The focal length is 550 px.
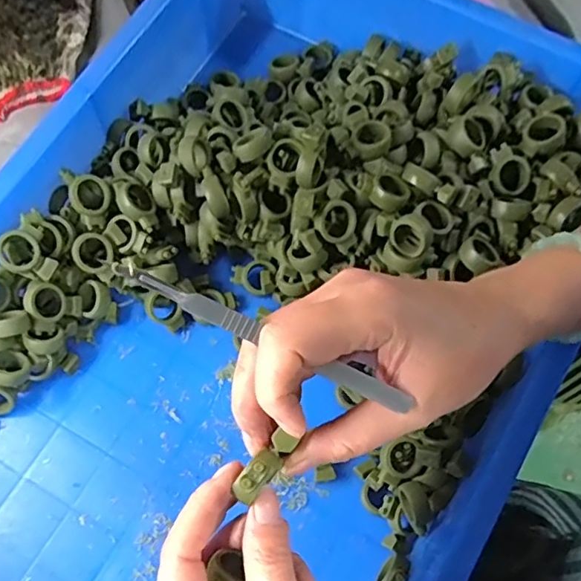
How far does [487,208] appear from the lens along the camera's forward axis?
15.74 inches

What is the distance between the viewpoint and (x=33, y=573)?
0.322 m

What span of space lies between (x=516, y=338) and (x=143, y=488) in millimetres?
251

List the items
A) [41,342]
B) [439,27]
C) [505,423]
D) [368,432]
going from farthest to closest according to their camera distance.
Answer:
[439,27] > [41,342] > [505,423] > [368,432]

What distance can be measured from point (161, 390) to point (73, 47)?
320 mm

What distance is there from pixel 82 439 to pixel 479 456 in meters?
0.263

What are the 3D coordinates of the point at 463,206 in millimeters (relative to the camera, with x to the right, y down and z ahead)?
(113, -48, 394)

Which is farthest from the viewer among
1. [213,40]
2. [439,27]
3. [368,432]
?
[213,40]

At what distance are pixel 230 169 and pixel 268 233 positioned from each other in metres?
0.049

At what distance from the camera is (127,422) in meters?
0.375

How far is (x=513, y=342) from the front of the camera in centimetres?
25.8

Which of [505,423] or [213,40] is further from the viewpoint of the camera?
[213,40]

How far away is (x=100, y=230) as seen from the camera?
401 millimetres

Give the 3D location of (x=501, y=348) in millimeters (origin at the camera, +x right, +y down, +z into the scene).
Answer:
(95, 30, 256)

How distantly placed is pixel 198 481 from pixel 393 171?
24.4 cm

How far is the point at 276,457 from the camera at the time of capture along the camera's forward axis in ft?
0.762

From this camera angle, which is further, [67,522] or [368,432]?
[67,522]

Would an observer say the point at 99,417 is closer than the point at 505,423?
No

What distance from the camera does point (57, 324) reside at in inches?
15.04

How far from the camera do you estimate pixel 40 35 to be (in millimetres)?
540

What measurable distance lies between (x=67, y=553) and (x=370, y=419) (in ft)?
0.781

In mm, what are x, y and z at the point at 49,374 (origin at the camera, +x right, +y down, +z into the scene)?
(-171, 62, 378)

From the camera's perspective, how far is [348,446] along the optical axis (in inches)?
9.16
